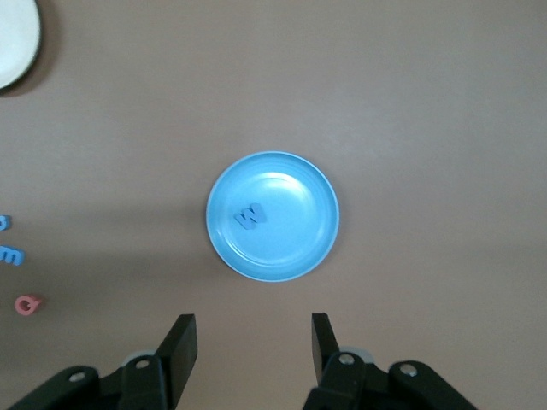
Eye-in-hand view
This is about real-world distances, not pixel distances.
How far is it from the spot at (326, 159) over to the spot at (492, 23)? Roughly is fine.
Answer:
32cm.
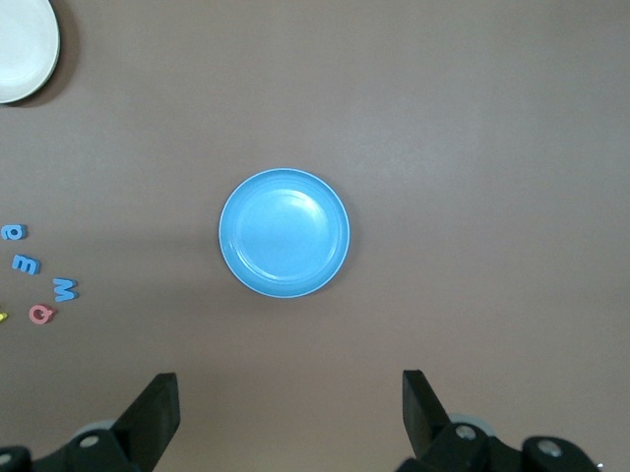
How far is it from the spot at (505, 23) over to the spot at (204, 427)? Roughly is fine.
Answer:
80cm.
